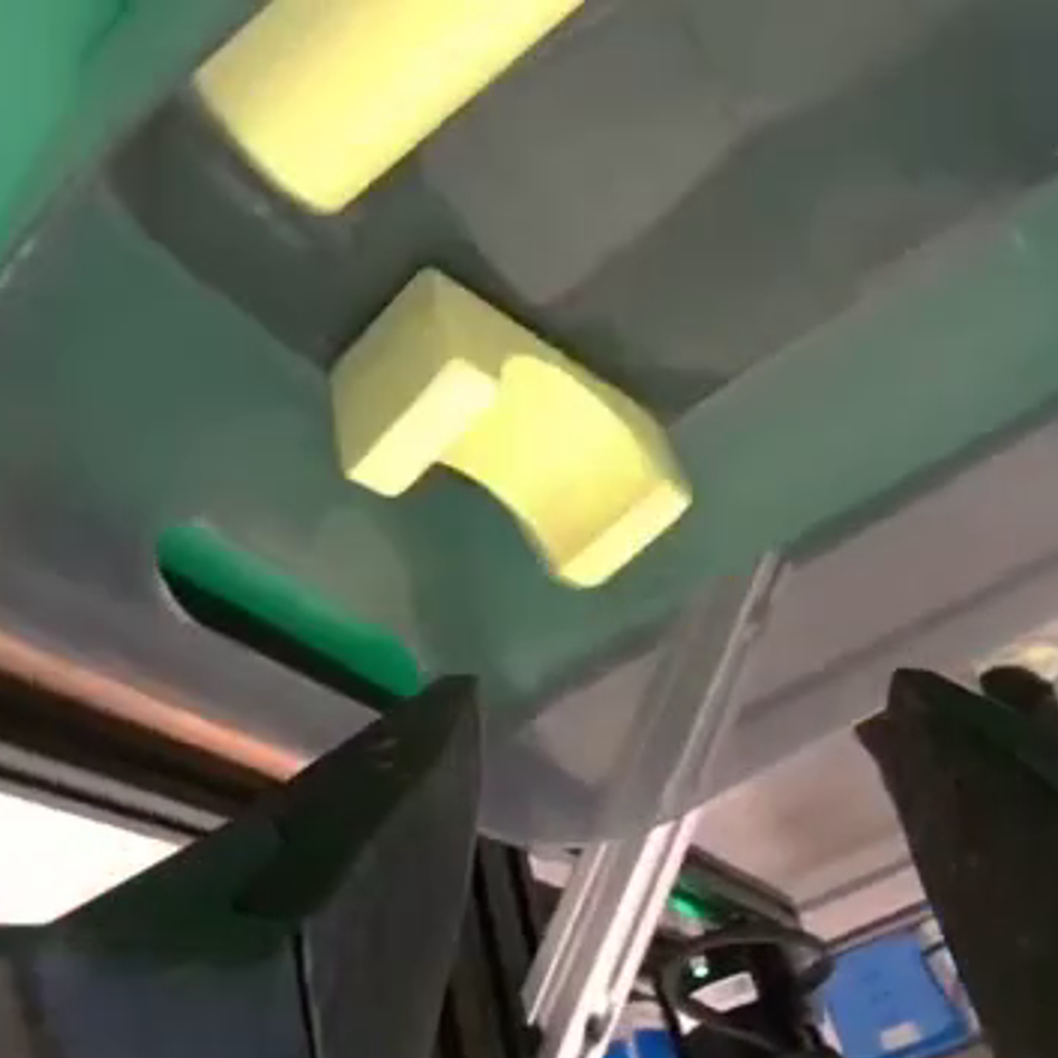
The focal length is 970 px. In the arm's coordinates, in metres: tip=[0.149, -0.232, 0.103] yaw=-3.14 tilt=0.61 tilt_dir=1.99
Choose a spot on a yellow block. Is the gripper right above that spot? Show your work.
Yellow block: pixel (334, 61)
Going straight down, the gripper lands at: (509, 257)
Error right in the picture ≈ -0.022 m
Error up in the picture ≈ 0.046 m
Picture right, in the arm's axes = (cos(yaw), sin(yaw)) = (cos(-3.14), sin(-3.14)) = (-1.000, -0.002)
Picture up, in the arm's axes = (-sin(yaw), cos(yaw)) = (0.002, -1.000)
Move = error right × picture right + error up × picture up = -0.022 × (-1.000, -0.002) + 0.046 × (0.002, -1.000) = (0.022, -0.046) m
New position = tip + move = (0.149, -0.232) + (0.022, -0.046) = (0.171, -0.278) m
Distance to move = √(0.022² + (-0.046)²) = 0.051 m
Lined up (within 0.02 m)? 0.051 ≥ 0.02, so no
